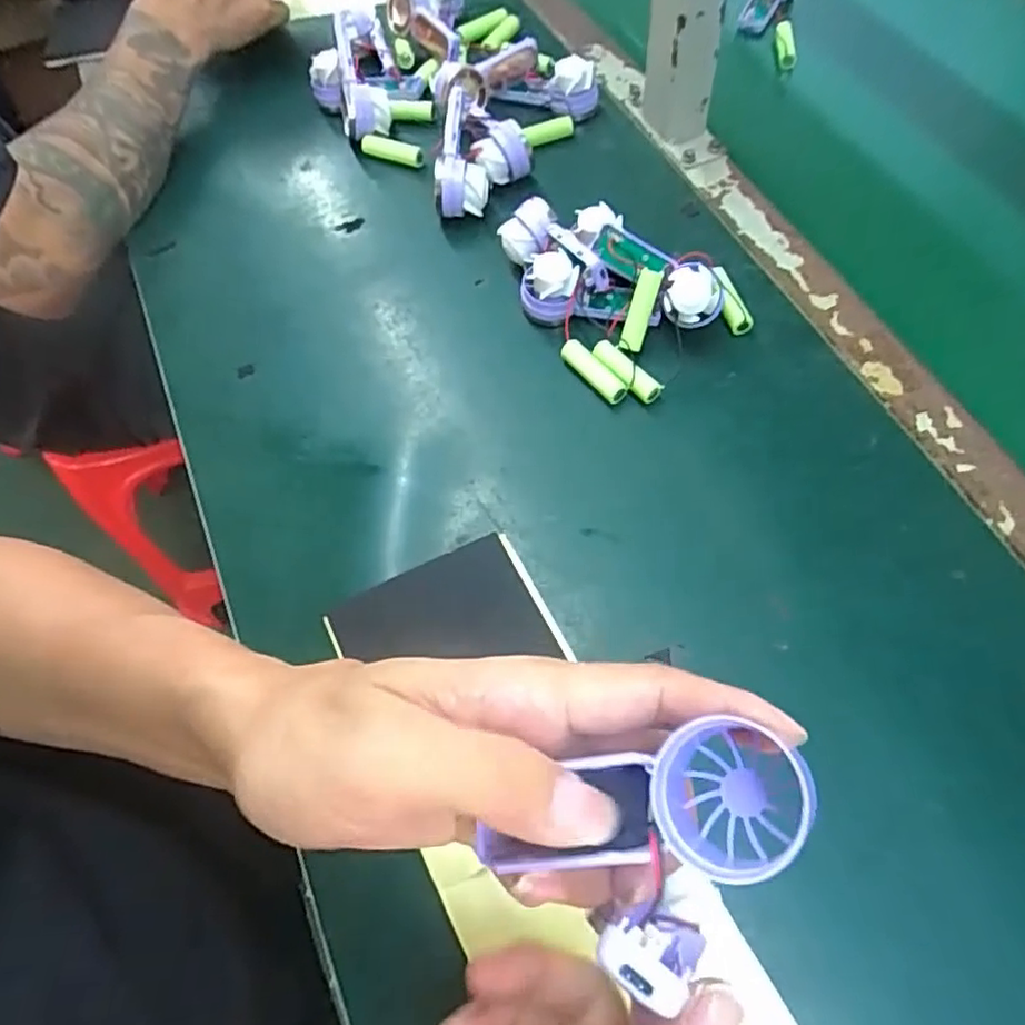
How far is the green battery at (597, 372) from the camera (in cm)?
44.5
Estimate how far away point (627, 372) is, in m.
0.436
